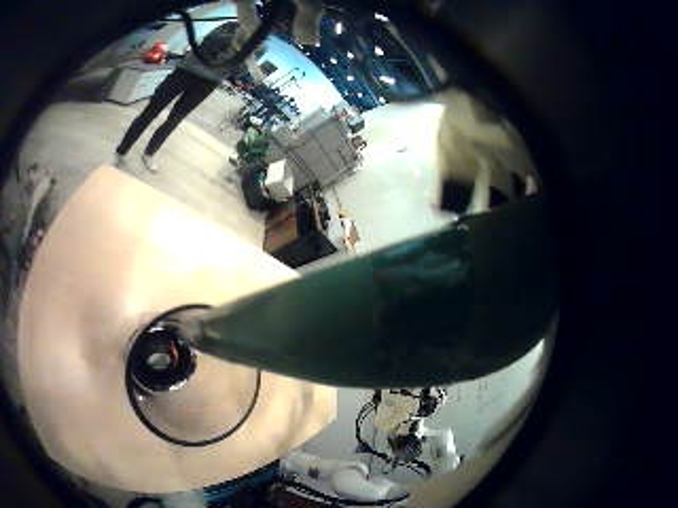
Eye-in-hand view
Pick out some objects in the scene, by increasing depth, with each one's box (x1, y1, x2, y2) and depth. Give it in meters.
white box: [265, 159, 295, 201]; 1.499 m
gray metal cabinet: [269, 110, 360, 190]; 1.537 m

